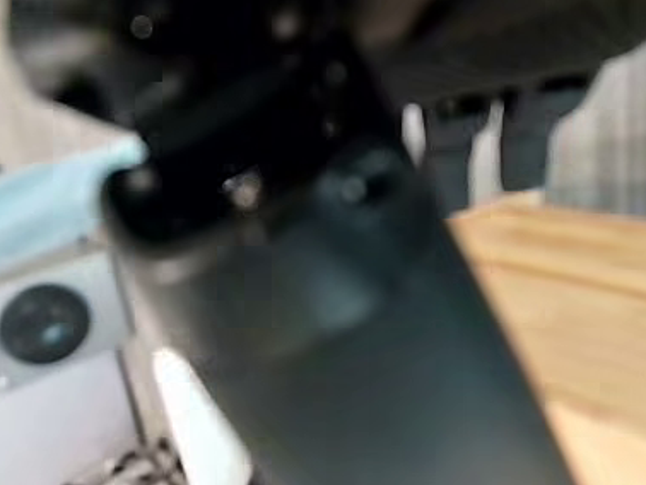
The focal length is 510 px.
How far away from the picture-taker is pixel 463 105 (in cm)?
15.8

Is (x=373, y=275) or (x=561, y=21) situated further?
(x=561, y=21)

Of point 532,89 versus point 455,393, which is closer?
point 455,393

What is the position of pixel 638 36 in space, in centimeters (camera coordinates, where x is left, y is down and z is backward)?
(-5.9, -3.8, -9.4)

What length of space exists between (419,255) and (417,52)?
4.1cm

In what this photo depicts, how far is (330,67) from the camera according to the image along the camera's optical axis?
6.2 cm

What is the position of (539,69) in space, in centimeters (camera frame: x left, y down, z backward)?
(-4.5, -3.6, -10.5)

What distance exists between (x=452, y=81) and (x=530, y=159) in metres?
0.084

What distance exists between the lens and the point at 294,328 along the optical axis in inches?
2.30

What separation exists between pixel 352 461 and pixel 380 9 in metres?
0.059

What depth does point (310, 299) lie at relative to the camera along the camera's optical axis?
0.191 feet

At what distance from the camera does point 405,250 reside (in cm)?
6.2

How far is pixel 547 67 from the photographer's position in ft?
0.340

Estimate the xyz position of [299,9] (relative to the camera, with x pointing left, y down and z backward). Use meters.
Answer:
(0.003, -0.027, -0.059)

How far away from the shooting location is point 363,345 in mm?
62

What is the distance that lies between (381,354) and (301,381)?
0.010 m

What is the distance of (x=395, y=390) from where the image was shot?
64 mm

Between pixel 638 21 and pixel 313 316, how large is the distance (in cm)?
7.7

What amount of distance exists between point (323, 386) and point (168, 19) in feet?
0.151

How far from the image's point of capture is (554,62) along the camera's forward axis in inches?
3.91

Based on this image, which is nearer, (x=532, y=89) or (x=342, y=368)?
(x=342, y=368)

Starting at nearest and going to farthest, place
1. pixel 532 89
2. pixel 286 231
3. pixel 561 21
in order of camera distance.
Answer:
pixel 286 231 → pixel 561 21 → pixel 532 89

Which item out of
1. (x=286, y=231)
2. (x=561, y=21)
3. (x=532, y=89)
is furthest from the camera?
(x=532, y=89)
